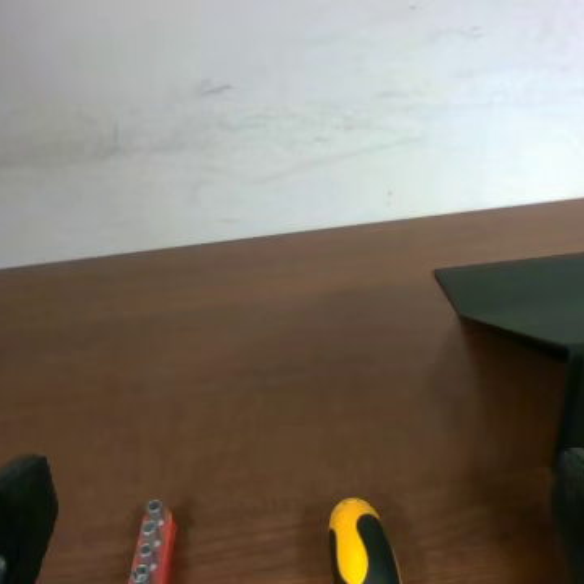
Query: In this picture, the screwdriver at column 360, row 545 is left of the gripper or right?
Result: The screwdriver at column 360, row 545 lies to the gripper's right.
Query: What's the along-axis gap between the gripper tips and the screwdriver at column 360, row 545?
Result: To be level with the screwdriver at column 360, row 545, the gripper must still advance 0.093 m.
Query: Up or down, and how much, to bring the fingers in line with the screwdriver at column 360, row 545 in the wrist camera picture?
Result: In the eye-in-hand camera, the up/down gap between the gripper's aim and the screwdriver at column 360, row 545 is 0.136 m down.
